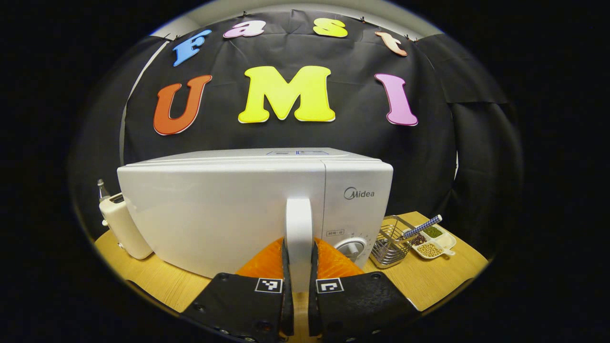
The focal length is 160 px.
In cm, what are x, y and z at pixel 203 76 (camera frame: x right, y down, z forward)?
(-41.6, -45.4, 39.6)

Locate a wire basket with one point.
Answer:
(388, 243)

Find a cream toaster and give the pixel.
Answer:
(121, 226)

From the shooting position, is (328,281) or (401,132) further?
(401,132)

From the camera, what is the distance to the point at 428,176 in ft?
1.756

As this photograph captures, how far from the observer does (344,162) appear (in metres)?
0.135

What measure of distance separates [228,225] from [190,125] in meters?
0.531

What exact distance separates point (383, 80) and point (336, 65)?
0.708 feet

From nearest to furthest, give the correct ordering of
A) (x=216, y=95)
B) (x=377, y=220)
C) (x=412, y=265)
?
1. (x=377, y=220)
2. (x=412, y=265)
3. (x=216, y=95)

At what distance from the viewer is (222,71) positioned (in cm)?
41.1

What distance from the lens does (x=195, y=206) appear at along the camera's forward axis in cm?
11.9

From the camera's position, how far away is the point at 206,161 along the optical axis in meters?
0.132

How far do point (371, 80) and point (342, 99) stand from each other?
19.1 cm

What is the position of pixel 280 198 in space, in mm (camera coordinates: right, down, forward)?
(-20, 24, 125)

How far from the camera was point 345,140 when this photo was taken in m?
0.506

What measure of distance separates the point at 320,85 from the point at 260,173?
1.730 ft

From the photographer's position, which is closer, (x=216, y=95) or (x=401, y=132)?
(x=216, y=95)

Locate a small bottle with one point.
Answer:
(101, 186)

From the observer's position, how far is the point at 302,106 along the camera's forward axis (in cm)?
48.5

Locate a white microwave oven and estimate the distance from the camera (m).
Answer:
(228, 209), 0.123 m

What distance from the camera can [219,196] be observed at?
0.390 feet
